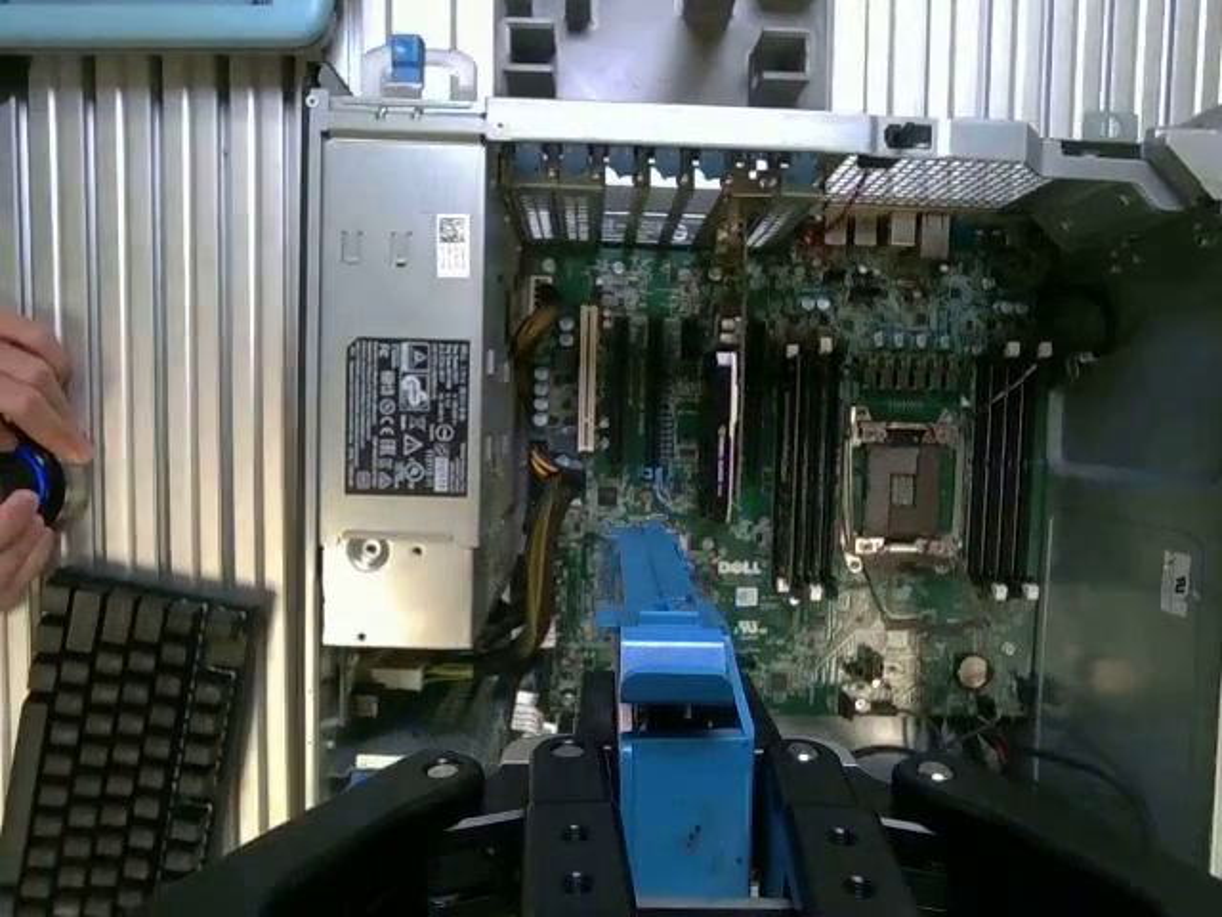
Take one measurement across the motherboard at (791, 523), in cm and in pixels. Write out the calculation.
Real size ≈ 28.8 cm
Endpoints: (784, 252), (797, 714)
Apparent size = √((797 − 784)² + (714 − 252)²) = 462 px
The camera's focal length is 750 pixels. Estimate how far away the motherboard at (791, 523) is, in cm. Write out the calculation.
Distance from the camera = focal length × real size / apparent size = 750 × 28.8 / 462 = 46.8 cm
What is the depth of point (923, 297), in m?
0.46
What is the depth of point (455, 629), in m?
0.32
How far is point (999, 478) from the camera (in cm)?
46.7
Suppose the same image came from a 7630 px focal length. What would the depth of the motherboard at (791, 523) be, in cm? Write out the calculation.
Distance from the camera = focal length × real size / apparent size = 7630 × 28.8 / 462 = 475.6 cm
